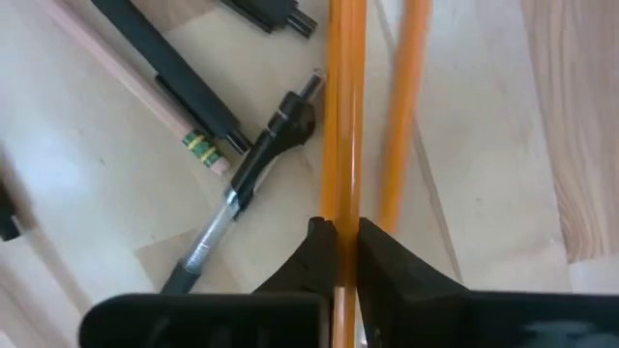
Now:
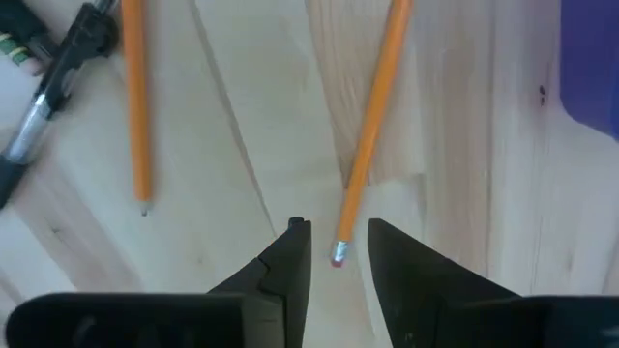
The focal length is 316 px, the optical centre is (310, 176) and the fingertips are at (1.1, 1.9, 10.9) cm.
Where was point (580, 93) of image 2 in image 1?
out of view
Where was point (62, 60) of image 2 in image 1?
[260, 152]
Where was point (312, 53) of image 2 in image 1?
[536, 107]
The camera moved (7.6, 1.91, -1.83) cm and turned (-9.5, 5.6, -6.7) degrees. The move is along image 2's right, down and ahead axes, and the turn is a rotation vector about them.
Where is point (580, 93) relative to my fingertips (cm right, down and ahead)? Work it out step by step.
Same point in image 1: out of view, so can't triangulate
Estimated depth ≈ 13.2 cm
Right of the camera = (x - centre x) × depth / focal length = (580 - 310) × 13.2 / 316 = 11.3 cm
Down from the camera = (y - centre y) × depth / focal length = (93 - 176) × 13.2 / 316 = -3.5 cm
From the fingertips = (right, down, depth) - fingertips = (11.3, -3.5, 13.2) - (1.1, 1.9, 10.9) = (10.2, -5.4, 2.3) cm
Would the fingertips close on that exact spot? no
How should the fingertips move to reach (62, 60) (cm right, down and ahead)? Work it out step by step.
Same point in image 1: (260, 152)
Lens distortion: small
With the camera's turn undone = (260, 152) rotated by (9.5, -5.6, 6.7) degrees = (232, 89)
Shift in x = 232 - 62 = 170 px
Pixels from centre = 232 - 310 = -78 px
Depth = (focal length × move right - pixels from centre × move ahead) / shift = (316 × 7.6 - (-78) × (-1.83)) / 170 = (2401.6 - 142.74) / 170 = 2258.86 / 170 = 13.3 cm
Right of the camera ≈ -10.6 cm
Down from the camera ≈ -4.9 cm
From the fingertips = (right, down, depth) - fingertips = (-10.6, -4.9, 13.3) - (1.1, 1.9, 10.9) = (-11.7, -6.8, 2.4) cm
Would the fingertips close on that exact spot? no
